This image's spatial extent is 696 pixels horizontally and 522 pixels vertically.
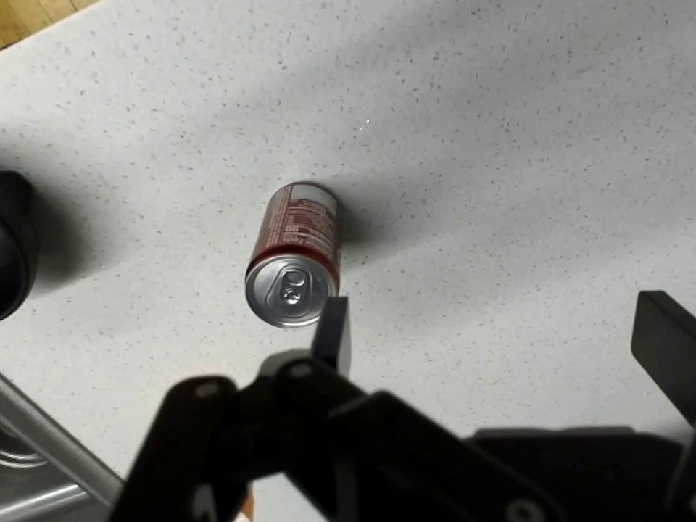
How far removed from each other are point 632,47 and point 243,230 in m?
0.298

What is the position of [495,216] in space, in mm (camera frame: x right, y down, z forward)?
(113, -34, 399)

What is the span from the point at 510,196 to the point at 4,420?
1.617 ft

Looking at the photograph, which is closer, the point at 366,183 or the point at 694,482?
the point at 694,482

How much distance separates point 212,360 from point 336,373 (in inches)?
15.42

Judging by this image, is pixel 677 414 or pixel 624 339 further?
pixel 677 414

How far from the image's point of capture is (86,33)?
0.337m

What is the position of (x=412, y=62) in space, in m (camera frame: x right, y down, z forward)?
(0.042, -0.128, 0.341)

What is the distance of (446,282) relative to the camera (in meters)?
0.433

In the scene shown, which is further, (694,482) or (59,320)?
(59,320)

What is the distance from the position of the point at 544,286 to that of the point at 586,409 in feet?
0.546

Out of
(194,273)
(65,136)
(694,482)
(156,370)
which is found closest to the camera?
(694,482)

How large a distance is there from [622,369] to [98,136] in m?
0.477

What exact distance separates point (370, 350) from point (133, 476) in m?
0.392

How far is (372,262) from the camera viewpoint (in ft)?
1.390

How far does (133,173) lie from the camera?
0.386m

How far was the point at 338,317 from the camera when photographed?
142 millimetres

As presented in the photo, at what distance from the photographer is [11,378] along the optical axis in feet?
1.632

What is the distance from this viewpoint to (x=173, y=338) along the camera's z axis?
1.540 ft

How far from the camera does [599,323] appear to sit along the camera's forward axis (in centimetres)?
45.5

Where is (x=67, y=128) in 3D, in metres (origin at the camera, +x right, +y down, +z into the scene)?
(-0.185, -0.088, 0.370)

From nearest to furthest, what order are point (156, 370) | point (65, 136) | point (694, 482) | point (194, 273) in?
point (694, 482)
point (65, 136)
point (194, 273)
point (156, 370)

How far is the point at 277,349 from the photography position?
474 mm
